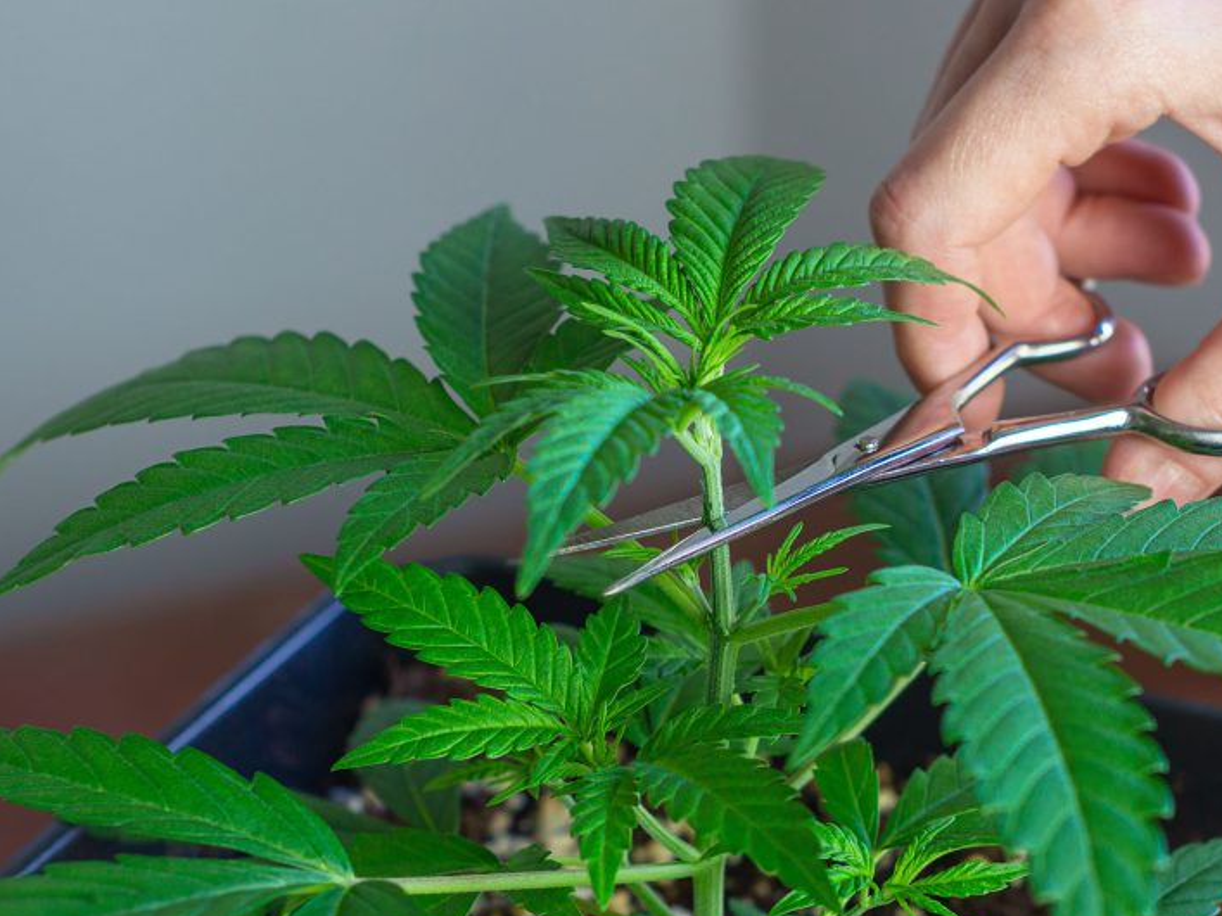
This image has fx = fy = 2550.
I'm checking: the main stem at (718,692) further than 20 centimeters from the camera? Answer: Yes
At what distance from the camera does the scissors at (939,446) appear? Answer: 35.2 centimeters, roughly.
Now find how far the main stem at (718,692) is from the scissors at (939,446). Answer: It comes to 4.9 centimeters.
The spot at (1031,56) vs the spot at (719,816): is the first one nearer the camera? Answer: No
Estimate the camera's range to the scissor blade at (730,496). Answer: 34.6 centimeters, roughly.
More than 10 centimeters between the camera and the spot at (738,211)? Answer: Yes
